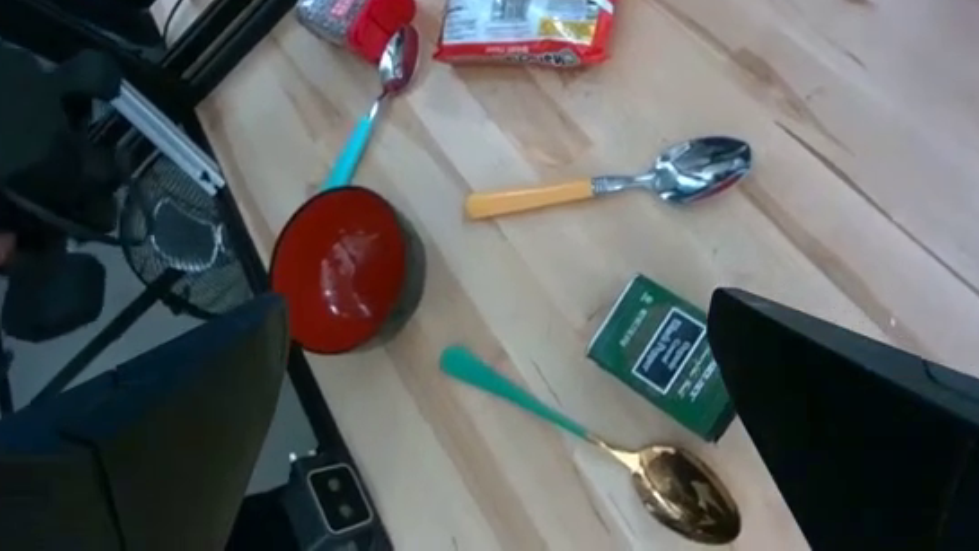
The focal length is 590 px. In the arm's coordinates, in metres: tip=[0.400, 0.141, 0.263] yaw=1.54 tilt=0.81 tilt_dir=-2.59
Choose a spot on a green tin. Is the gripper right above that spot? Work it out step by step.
Green tin: pixel (663, 350)
Where the gripper would land: (714, 373)
Gap right in the picture: about -0.020 m
Gap up in the picture: about 0.011 m
Picture right, in the arm's axes = (cos(yaw), sin(yaw)) = (cos(1.54), sin(1.54)) = (0.031, 1.000)
Picture up, in the arm's axes = (-sin(yaw), cos(yaw)) = (-1.000, 0.031)
Move = gap right * picture right + gap up * picture up = -0.020 * (0.031, 1.000) + 0.011 * (-1.000, 0.031) = (-0.012, -0.020) m
New position = tip + move = (0.400, 0.141) + (-0.012, -0.020) = (0.388, 0.121) m
Distance to move = sqrt((-0.012)^2 + (-0.020)^2) = 0.023 m
Lined up (within 0.02 m)? 0.023 >= 0.02, so no
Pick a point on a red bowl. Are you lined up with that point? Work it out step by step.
Red bowl: pixel (347, 271)
Where the gripper would land: (714, 373)
Gap right in the picture: about -0.230 m
Gap up in the picture: about 0.073 m
Picture right, in the arm's axes = (cos(yaw), sin(yaw)) = (cos(1.54), sin(1.54)) = (0.031, 1.000)
Picture up, in the arm's axes = (-sin(yaw), cos(yaw)) = (-1.000, 0.031)
Move = gap right * picture right + gap up * picture up = -0.230 * (0.031, 1.000) + 0.073 * (-1.000, 0.031) = (-0.080, -0.228) m
New position = tip + move = (0.400, 0.141) + (-0.080, -0.228) = (0.320, -0.087) m
Distance to move = sqrt((-0.080)^2 + (-0.228)^2) = 0.242 m
Lined up (within 0.02 m)? 0.242 >= 0.02, so no
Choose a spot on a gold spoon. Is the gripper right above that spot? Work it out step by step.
Gold spoon: pixel (606, 442)
Where the gripper would land: (714, 373)
Gap right in the picture: about -0.063 m
Gap up in the picture: about -0.039 m
Picture right, in the arm's axes = (cos(yaw), sin(yaw)) = (cos(1.54), sin(1.54)) = (0.031, 1.000)
Picture up, in the arm's axes = (-sin(yaw), cos(yaw)) = (-1.000, 0.031)
Move = gap right * picture right + gap up * picture up = -0.063 * (0.031, 1.000) + (-0.039) * (-1.000, 0.031) = (0.037, -0.064) m
New position = tip + move = (0.400, 0.141) + (0.037, -0.064) = (0.437, 0.077) m
Distance to move = sqrt(0.037^2 + (-0.064)^2) = 0.074 m
Lined up (within 0.02 m)? 0.074 >= 0.02, so no
